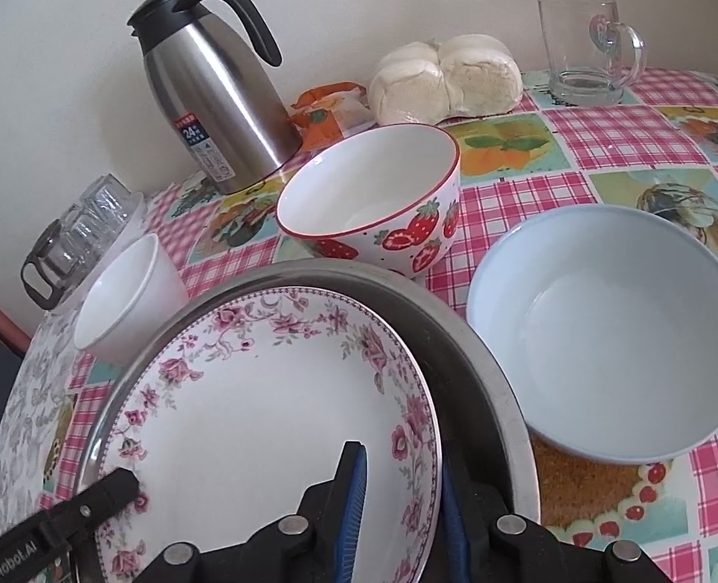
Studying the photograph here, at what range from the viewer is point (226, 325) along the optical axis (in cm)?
20.1

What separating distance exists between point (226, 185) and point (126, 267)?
0.163 m

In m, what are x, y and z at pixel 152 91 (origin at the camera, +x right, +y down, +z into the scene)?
(-0.242, -0.242, 0.356)

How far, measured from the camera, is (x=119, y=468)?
157mm

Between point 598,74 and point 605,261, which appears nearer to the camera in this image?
point 605,261

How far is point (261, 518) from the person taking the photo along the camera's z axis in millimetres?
146

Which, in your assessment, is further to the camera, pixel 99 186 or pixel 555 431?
pixel 99 186

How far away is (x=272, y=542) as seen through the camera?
0.219ft

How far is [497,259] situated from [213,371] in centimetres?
15.8

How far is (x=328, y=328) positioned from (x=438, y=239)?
3.16 inches

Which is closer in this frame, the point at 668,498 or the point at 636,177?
the point at 668,498

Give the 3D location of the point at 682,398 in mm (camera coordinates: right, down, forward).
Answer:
(118, 34, 98)

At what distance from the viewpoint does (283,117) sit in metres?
0.426

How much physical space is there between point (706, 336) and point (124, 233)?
2.219 ft

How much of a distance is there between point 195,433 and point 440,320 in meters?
0.148

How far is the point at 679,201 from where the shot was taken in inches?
7.53

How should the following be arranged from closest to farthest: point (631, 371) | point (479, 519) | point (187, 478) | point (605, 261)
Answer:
point (479, 519) → point (631, 371) → point (605, 261) → point (187, 478)

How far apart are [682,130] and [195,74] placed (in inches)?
18.89

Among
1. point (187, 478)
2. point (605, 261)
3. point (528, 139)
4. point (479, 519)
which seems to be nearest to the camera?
point (479, 519)

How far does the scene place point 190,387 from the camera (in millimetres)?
199

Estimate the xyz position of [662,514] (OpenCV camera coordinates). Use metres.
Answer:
(0.123, 0.086, 0.098)

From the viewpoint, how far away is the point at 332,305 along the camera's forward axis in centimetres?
17.4

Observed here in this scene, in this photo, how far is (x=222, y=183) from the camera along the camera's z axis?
0.436m
